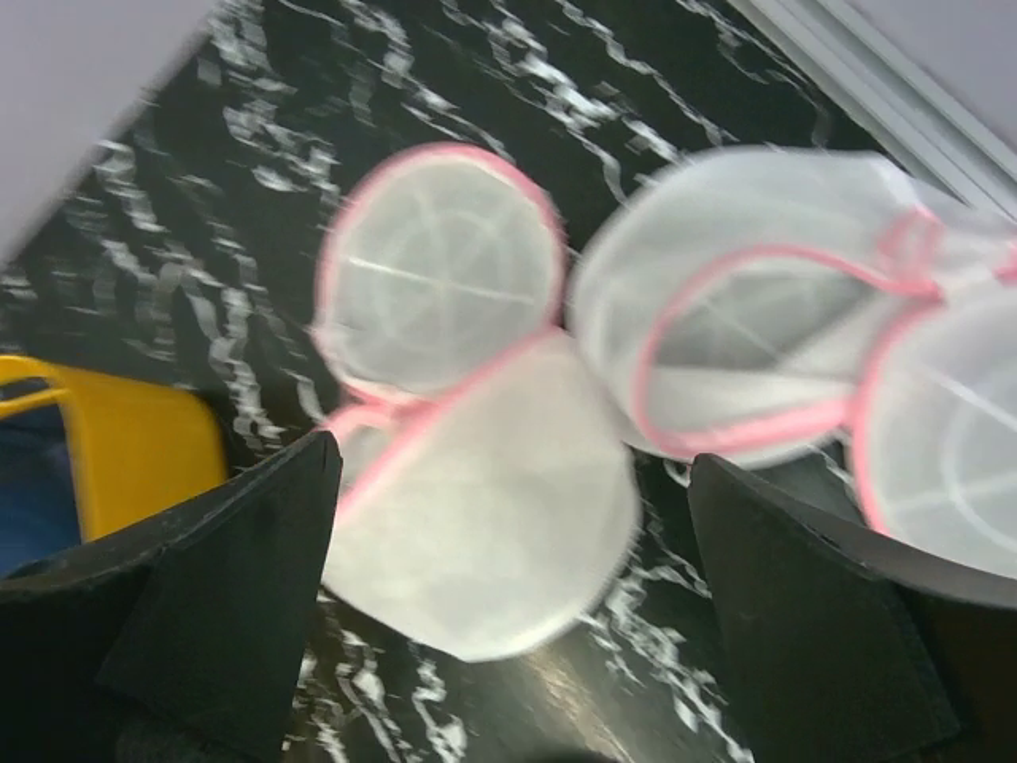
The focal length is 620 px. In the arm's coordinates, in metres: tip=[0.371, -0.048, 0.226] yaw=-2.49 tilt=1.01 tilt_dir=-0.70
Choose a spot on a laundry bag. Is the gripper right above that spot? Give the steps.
Laundry bag: pixel (488, 512)
Spot straight below the gripper: (618, 461)
Gap right in the picture: about -0.066 m
Gap up in the picture: about -0.025 m
Picture right, in the arm's axes = (cos(yaw), sin(yaw)) = (cos(-2.49), sin(-2.49)) = (-0.795, -0.606)
Picture up, in the arm's axes = (-sin(yaw), cos(yaw)) = (0.606, -0.795)
Move = gap right * picture right + gap up * picture up = -0.066 * (-0.795, -0.606) + (-0.025) * (0.606, -0.795) = (0.037, 0.060) m
Goal = tip + move = (0.371, -0.048) + (0.037, 0.060) = (0.408, 0.012) m
Distance to move = sqrt(0.037^2 + 0.060^2) = 0.070 m
Lined up (within 0.02 m)? 0.070 >= 0.02, so no
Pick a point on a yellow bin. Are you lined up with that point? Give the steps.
Yellow bin: pixel (143, 441)
Spot straight below the gripper: (618, 461)
Gap right in the picture: about -0.268 m
Gap up in the picture: about 0.013 m
Picture right, in the arm's axes = (cos(yaw), sin(yaw)) = (cos(-2.49), sin(-2.49)) = (-0.795, -0.606)
Picture up, in the arm's axes = (-sin(yaw), cos(yaw)) = (0.606, -0.795)
Move = gap right * picture right + gap up * picture up = -0.268 * (-0.795, -0.606) + 0.013 * (0.606, -0.795) = (0.221, 0.152) m
Goal = tip + move = (0.371, -0.048) + (0.221, 0.152) = (0.592, 0.104) m
Distance to move = sqrt(0.221^2 + 0.152^2) = 0.268 m
Lined up (within 0.02 m)? 0.268 >= 0.02, so no
